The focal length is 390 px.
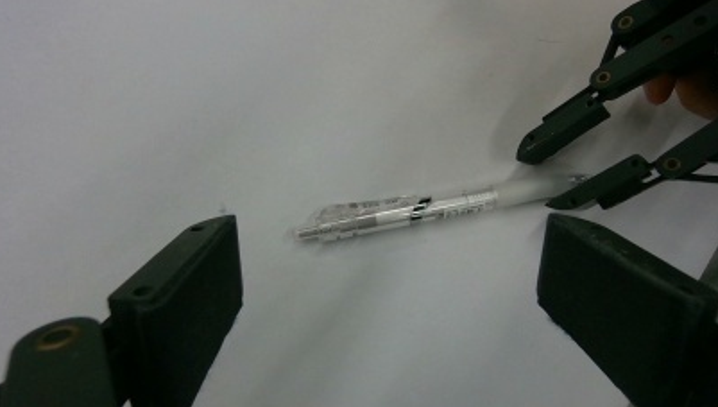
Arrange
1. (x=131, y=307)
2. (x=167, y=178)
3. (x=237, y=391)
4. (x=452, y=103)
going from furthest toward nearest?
(x=452, y=103) → (x=167, y=178) → (x=237, y=391) → (x=131, y=307)

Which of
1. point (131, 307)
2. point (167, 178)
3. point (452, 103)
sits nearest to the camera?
point (131, 307)

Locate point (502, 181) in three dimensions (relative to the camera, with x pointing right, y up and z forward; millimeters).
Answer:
(73, 11, 197)

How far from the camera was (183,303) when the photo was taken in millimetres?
71

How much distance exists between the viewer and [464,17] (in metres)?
0.23

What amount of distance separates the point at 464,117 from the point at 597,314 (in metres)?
0.14

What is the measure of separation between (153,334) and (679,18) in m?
0.21

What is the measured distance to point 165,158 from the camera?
0.19 meters

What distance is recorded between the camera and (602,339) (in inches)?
3.11

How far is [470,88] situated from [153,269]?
0.618 feet

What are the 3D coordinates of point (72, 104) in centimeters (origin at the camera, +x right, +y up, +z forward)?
(-14.5, 5.0, 19.6)

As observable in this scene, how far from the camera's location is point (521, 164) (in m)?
0.20

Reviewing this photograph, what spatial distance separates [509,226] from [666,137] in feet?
0.36

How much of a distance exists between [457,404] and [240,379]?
3.58 inches

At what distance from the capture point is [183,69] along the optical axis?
0.680ft

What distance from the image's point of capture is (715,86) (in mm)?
174

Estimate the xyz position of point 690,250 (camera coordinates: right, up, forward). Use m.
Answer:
(0.165, -0.023, 0.191)

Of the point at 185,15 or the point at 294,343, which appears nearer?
the point at 294,343

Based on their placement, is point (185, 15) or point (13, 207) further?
point (185, 15)

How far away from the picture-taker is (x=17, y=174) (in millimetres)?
182

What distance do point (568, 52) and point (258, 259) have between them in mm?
208

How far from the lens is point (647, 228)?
0.19 meters

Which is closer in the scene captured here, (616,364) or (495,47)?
(616,364)
